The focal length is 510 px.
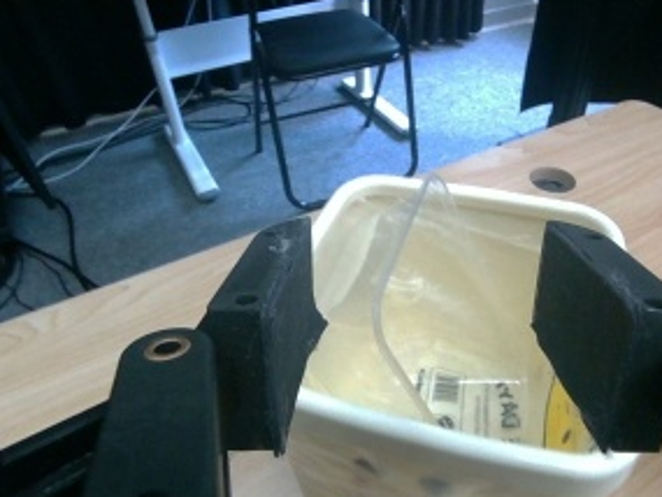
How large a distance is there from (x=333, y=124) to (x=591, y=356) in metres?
1.886

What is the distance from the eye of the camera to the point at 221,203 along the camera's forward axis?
159.4 cm

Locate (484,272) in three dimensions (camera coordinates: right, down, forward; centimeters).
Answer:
(9.5, 1.5, 30.6)

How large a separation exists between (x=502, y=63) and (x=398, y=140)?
836mm

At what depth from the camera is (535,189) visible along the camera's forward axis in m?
0.519

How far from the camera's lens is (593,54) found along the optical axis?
1299 millimetres

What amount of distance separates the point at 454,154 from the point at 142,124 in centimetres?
115.5

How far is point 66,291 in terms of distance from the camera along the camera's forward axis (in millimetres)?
1357

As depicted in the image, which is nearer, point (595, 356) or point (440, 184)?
point (595, 356)

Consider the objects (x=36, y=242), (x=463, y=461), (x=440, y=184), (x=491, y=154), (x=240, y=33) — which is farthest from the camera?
(x=240, y=33)

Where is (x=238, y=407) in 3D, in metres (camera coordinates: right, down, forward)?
(-0.014, 0.024, 0.078)

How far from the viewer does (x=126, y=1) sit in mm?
1787

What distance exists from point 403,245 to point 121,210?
4.795 ft

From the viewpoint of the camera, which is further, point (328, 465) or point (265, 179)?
point (265, 179)

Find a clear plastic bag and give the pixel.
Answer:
(435, 303)

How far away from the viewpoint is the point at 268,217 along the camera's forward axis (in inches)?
60.03

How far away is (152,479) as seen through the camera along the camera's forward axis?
0.051 metres

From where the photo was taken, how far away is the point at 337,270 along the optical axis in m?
0.291
